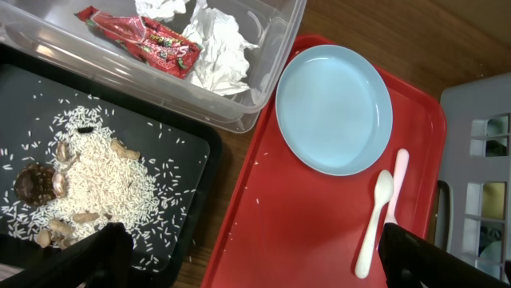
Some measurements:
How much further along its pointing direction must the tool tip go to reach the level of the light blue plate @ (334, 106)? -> 295 mm.
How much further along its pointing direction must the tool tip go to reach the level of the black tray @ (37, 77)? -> 215 mm.
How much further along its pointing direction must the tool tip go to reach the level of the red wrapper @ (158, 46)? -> 250 mm.
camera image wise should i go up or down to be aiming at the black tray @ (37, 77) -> Up.
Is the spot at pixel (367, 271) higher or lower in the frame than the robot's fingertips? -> Lower.
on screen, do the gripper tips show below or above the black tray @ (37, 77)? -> Below.
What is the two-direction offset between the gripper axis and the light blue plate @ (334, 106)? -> Right by 114 mm, down by 45 mm.
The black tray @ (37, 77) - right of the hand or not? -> No.
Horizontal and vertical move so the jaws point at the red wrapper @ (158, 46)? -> Left by 114 mm, up by 42 mm.
